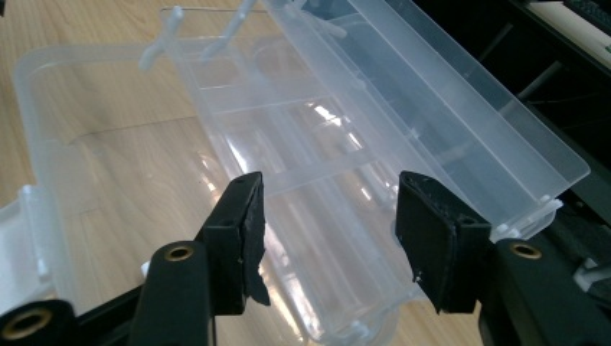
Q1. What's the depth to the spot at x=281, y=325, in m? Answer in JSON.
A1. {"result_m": 0.286}

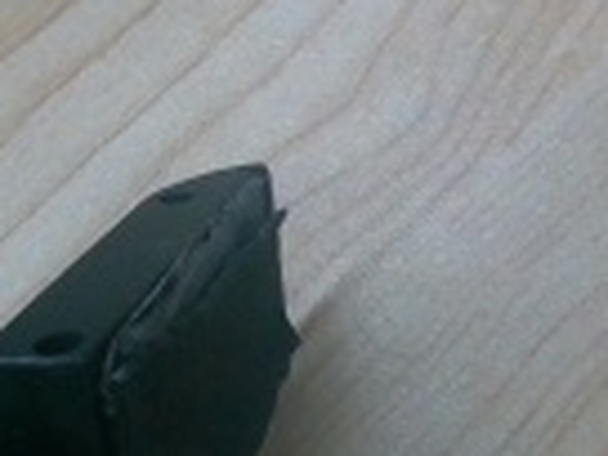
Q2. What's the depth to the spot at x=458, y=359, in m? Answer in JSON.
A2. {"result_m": 0.103}

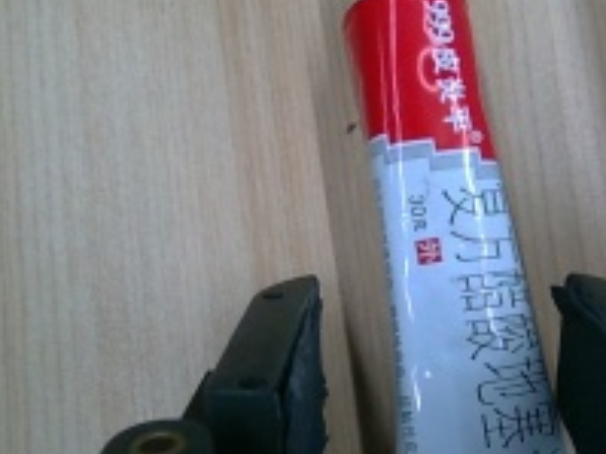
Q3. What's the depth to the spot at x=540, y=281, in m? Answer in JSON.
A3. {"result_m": 0.110}

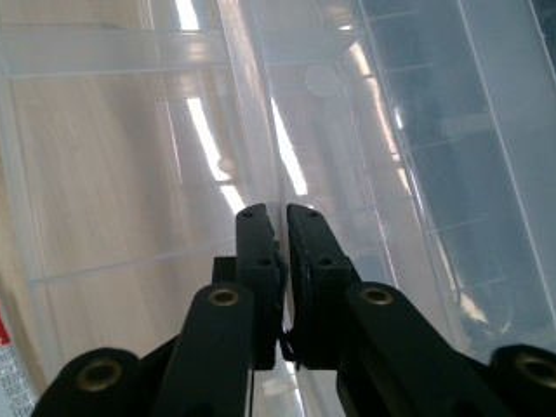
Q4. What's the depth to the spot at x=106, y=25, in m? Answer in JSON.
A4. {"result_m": 0.278}

